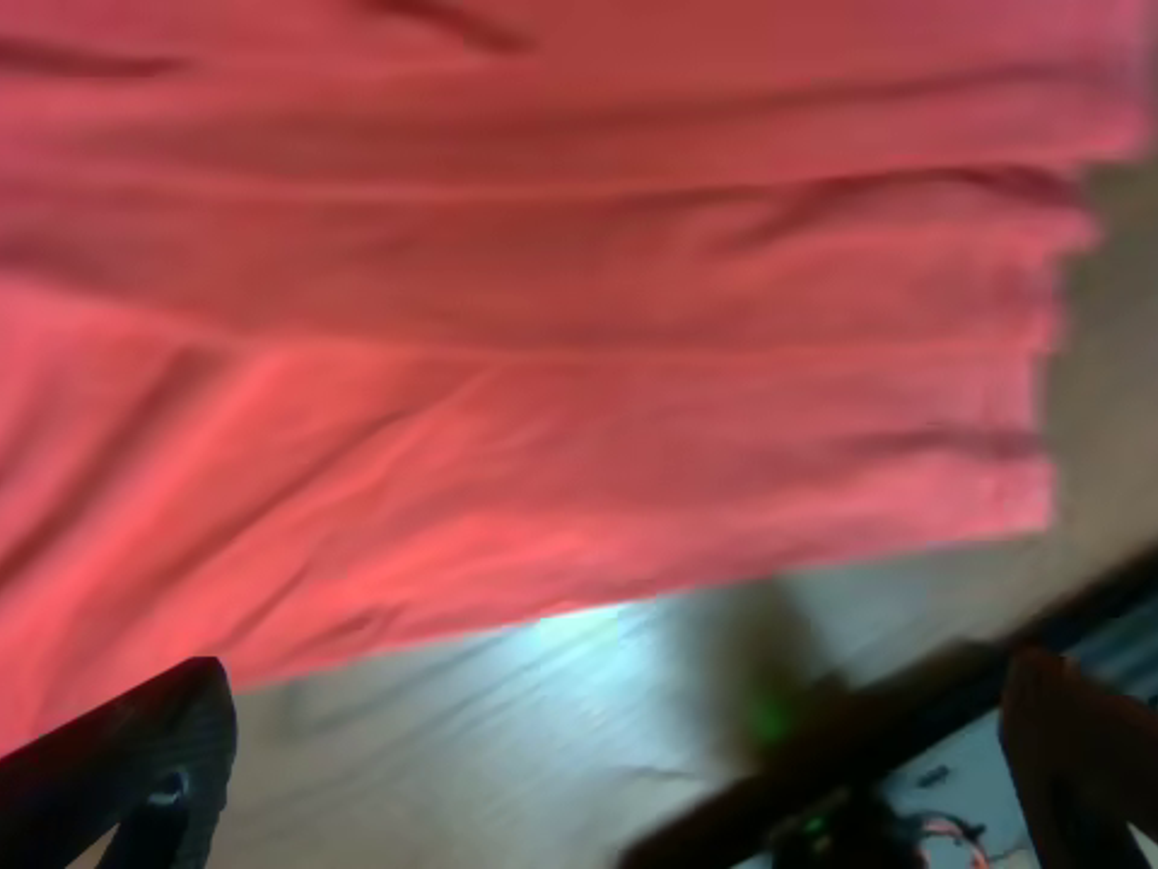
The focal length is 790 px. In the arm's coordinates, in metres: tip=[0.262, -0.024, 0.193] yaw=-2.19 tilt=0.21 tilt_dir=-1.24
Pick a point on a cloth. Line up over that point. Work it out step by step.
Cloth: at (416, 322)
Where the gripper would land: (545, 388)
Gap right in the image ≈ -0.045 m
Gap up in the image ≈ 0.024 m
Image right, in the arm's axes = (cos(yaw), sin(yaw)) = (cos(-2.19), sin(-2.19)) = (-0.580, -0.814)
Image up, in the arm's axes = (-sin(yaw), cos(yaw)) = (0.814, -0.580)
Move = gap right * image right + gap up * image up = -0.045 * (-0.580, -0.814) + 0.024 * (0.814, -0.580) = (0.046, 0.023) m
Goal = tip + move = (0.262, -0.024) + (0.046, 0.023) = (0.308, -0.001) m
Length of the move = sqrt(0.046^2 + 0.023^2) = 0.051 m
Already lined up (within 0.02 m)? 0.051 >= 0.02, so no
